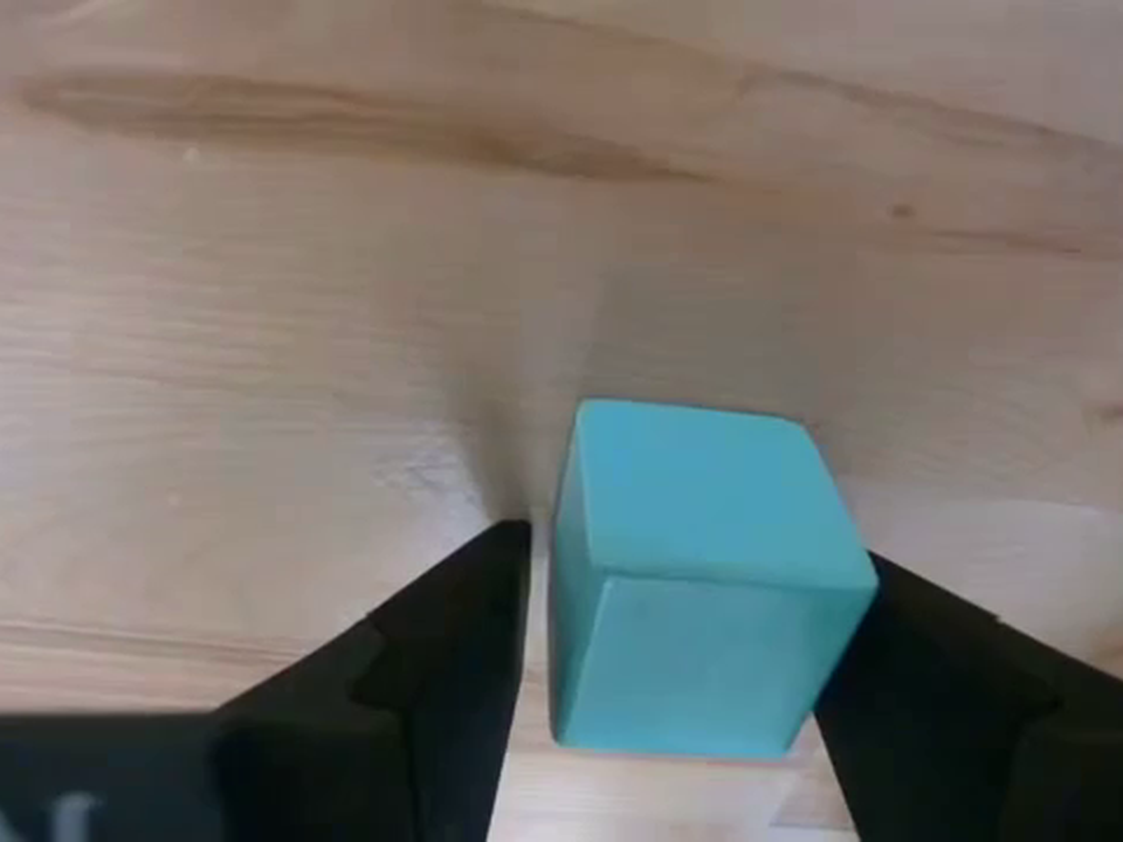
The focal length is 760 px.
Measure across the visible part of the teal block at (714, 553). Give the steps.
Real size ≈ 4.0 cm
Edges: (696, 756), (728, 411)
Apparent size = √((728 - 696)² + (756 - 411)²) = 346 px
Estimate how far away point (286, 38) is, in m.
0.07
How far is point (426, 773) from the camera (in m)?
0.06
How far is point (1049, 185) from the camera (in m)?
0.08
